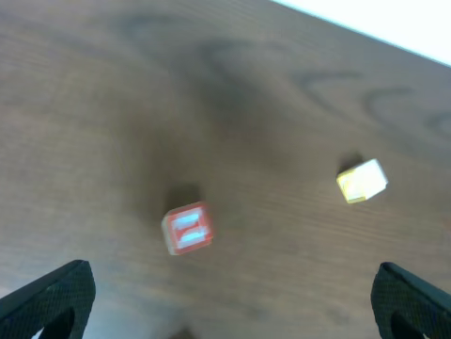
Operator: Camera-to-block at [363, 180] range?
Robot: 0.303 m.
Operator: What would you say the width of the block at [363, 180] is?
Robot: 0.045 m.
